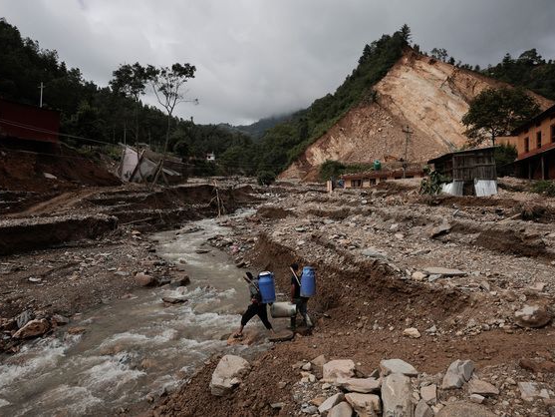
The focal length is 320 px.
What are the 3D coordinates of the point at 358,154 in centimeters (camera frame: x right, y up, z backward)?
(1444, 968, -5742)

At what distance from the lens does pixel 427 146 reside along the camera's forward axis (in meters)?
50.6

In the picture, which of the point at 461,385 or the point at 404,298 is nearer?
the point at 461,385

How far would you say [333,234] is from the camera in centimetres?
1222

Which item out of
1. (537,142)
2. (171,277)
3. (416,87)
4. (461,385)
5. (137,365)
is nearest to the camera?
(461,385)

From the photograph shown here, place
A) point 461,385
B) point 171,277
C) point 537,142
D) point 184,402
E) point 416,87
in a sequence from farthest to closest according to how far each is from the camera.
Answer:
1. point 416,87
2. point 537,142
3. point 171,277
4. point 184,402
5. point 461,385

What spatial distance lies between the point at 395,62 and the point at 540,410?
2660 inches

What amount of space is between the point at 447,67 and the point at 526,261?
5701cm

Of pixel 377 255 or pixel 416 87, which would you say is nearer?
pixel 377 255

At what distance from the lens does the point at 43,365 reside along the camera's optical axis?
6.75 metres

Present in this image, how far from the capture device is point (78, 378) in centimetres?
633

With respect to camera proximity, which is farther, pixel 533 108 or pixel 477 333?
pixel 533 108

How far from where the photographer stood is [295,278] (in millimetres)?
7558

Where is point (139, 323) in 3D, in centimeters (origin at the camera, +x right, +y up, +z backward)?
(-358, -301, -856)

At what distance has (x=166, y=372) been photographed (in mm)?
6382

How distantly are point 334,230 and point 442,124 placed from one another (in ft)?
155

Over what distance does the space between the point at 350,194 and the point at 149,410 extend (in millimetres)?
24266

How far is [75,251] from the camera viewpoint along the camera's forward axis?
13.8m

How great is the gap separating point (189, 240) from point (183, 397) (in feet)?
45.6

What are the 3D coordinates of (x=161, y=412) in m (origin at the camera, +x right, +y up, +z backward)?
(-1.80, -3.19, -5.11)

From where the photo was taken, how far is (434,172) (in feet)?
75.2

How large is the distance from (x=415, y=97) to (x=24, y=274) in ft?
191

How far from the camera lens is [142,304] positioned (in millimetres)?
9779
